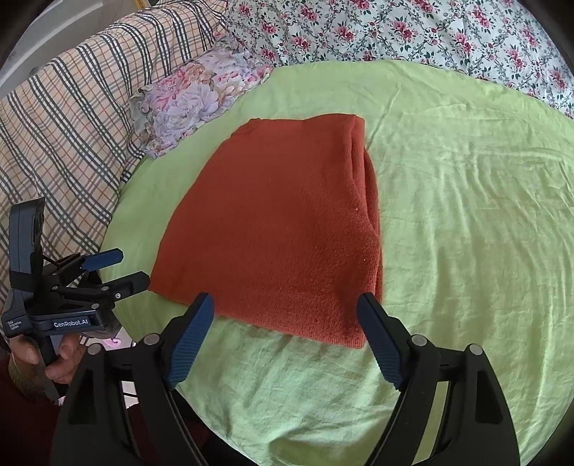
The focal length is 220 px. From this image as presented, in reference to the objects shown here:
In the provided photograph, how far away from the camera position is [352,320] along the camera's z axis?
0.415 feet

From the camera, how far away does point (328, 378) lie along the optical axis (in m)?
0.139

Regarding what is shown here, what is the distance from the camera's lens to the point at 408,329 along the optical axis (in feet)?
0.471

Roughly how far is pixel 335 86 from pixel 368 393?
19.71 inches

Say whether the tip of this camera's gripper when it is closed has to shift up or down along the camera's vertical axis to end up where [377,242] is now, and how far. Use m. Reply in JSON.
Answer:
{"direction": "up", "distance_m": 0.036}

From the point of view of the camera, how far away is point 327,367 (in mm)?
144

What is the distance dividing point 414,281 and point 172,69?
756 millimetres

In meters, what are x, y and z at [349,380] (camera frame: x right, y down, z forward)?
(0.046, 0.101, 0.134)

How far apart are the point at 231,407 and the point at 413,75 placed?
1.954 feet

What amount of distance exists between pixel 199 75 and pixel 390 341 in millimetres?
691

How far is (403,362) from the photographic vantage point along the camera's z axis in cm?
6.3

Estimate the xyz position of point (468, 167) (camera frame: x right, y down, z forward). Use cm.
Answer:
(23.4, -9.5, 20.2)

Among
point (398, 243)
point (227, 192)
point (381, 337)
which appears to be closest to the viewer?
point (381, 337)

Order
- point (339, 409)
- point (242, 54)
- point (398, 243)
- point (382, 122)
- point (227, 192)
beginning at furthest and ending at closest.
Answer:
point (242, 54), point (382, 122), point (227, 192), point (398, 243), point (339, 409)

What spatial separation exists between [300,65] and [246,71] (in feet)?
0.542

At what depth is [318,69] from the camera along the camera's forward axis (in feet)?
1.400

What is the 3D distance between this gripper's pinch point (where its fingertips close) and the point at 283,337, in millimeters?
56

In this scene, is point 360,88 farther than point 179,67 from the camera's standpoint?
No

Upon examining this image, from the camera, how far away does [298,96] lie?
40.7cm

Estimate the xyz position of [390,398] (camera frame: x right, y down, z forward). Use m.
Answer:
(0.075, 0.112, 0.116)

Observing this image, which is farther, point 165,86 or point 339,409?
point 165,86

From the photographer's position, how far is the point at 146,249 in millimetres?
313

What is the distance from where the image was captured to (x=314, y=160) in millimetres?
222

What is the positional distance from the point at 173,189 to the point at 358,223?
0.368 m

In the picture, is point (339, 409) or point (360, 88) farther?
point (360, 88)

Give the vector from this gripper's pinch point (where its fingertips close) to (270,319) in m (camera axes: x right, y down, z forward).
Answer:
(-0.012, 0.018, 0.021)

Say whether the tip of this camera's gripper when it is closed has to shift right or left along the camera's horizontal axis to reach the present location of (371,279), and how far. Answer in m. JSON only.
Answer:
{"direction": "right", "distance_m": 0.055}
